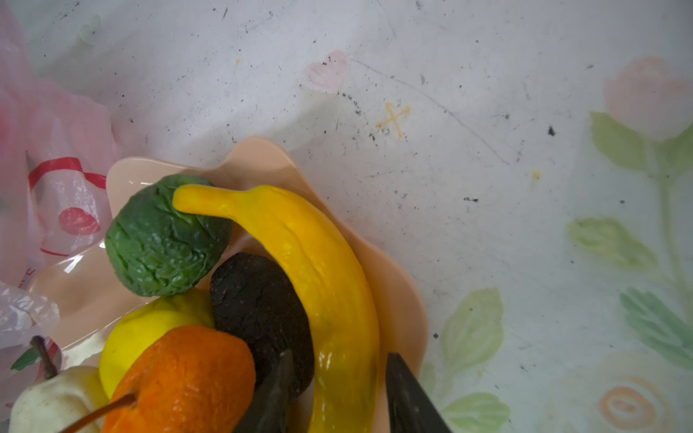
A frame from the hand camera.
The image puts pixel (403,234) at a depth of 165 millimetres.
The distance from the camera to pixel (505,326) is 145 millimetres.
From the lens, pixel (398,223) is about 167 millimetres away.
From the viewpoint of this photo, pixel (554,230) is 143 millimetres away.
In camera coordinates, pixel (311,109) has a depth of 192 millimetres.
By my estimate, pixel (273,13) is 210 millimetres from the camera.
